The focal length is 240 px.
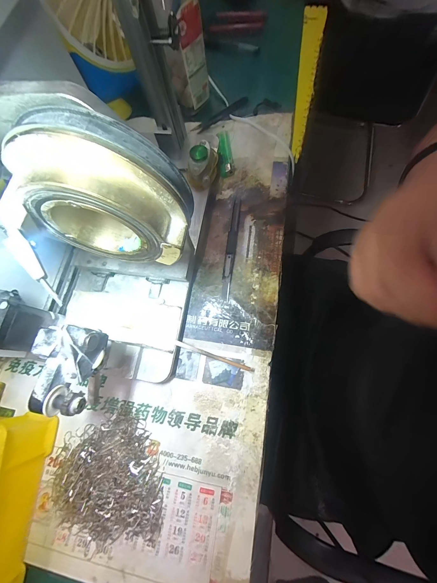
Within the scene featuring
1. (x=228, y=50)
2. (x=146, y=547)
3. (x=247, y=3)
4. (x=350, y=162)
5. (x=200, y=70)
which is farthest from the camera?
(x=350, y=162)

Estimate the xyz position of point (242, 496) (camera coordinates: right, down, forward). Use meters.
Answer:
(0.024, 0.200, 0.236)

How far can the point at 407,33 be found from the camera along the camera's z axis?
0.580 metres

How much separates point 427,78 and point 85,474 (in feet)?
4.101

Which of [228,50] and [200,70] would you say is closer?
[200,70]

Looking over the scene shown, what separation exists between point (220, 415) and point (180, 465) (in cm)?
6.2

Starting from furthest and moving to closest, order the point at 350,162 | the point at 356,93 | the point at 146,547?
the point at 350,162
the point at 356,93
the point at 146,547

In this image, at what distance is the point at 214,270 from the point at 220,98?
0.299 meters

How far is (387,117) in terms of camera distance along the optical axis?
87.9cm

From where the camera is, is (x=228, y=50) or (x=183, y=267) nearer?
(x=183, y=267)

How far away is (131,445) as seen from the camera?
0.256 meters

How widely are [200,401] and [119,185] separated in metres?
0.226

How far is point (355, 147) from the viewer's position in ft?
3.199

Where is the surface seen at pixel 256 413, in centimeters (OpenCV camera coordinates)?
(4.1, 12.9, 25.7)

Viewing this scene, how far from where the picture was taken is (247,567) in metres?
0.219

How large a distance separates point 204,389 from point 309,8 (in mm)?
630

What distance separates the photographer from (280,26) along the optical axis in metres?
0.498

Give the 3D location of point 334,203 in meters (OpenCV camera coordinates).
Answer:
(0.522, -0.398, 1.089)

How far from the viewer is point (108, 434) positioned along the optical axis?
262 millimetres

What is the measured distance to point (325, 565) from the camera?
327 millimetres

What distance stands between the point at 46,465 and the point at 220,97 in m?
0.555

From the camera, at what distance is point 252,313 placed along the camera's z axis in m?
0.288
